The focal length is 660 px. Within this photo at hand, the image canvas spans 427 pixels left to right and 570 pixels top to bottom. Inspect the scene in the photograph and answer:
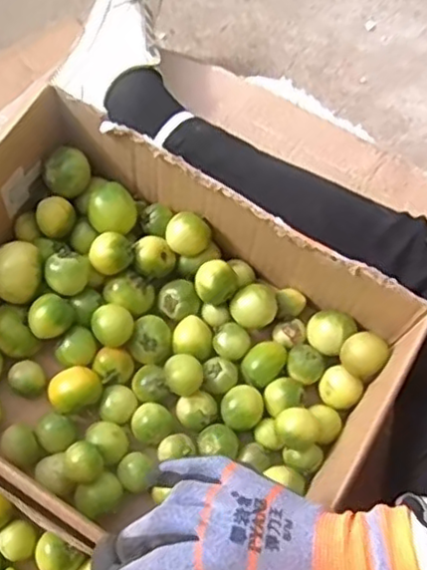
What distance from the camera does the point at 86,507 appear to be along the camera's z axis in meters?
0.49

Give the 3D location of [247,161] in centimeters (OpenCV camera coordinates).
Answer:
(2.7, -10.4, 60.4)

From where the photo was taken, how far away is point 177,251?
56.6 centimetres

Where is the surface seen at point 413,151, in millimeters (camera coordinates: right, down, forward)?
(217, -141, 777)

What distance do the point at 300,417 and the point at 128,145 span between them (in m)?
0.25

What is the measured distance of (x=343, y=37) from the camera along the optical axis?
84.4 centimetres

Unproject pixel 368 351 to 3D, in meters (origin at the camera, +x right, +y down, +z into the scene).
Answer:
(0.119, 0.054, 0.525)

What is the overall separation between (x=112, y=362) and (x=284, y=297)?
154 mm

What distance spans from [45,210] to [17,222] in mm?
38

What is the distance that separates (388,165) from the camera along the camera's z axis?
25.95 inches

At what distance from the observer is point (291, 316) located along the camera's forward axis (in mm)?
570

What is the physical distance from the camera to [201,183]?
0.52m

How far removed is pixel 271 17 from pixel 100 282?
1.479 ft

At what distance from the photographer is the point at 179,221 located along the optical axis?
0.56m

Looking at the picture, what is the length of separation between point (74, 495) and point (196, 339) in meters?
0.16

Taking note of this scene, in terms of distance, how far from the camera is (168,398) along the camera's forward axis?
53.9 centimetres

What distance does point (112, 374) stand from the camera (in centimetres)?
54.1

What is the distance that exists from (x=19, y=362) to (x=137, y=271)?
12.6 cm
